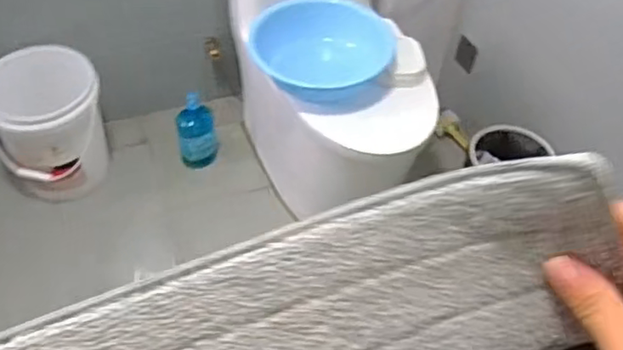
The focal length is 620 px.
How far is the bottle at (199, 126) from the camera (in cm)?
170.1
